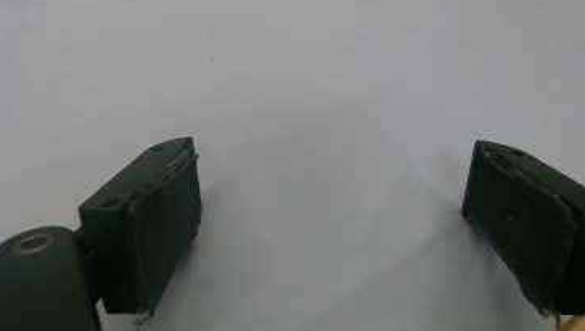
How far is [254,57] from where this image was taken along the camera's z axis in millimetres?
146

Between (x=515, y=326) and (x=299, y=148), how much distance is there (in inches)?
3.13

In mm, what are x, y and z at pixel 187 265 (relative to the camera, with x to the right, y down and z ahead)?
(-29, 28, 97)

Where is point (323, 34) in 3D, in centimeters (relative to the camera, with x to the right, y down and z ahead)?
(1.4, -5.8, 15.3)

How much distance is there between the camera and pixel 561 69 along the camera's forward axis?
0.138 metres

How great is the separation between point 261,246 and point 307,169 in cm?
2.9

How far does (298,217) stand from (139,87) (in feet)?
0.271

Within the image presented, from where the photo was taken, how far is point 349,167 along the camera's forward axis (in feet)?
0.373

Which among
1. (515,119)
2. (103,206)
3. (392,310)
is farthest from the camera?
(515,119)

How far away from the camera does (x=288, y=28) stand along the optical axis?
156 millimetres

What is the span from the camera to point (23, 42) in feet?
0.506

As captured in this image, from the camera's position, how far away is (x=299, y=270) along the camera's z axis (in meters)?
0.096

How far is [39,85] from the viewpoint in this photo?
139 millimetres

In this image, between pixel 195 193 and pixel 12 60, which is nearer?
pixel 195 193

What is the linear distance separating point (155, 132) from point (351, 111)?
70mm

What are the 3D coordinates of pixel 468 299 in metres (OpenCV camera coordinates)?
(0.047, 0.036, 0.090)

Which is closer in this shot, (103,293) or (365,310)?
(103,293)

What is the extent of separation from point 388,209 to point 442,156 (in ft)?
0.096

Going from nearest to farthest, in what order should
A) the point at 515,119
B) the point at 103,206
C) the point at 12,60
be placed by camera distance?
the point at 103,206, the point at 515,119, the point at 12,60

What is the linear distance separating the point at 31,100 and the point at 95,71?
0.080ft

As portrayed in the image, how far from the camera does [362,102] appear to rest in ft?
0.427

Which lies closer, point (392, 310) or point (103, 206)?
point (103, 206)

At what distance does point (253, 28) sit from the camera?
15.7cm
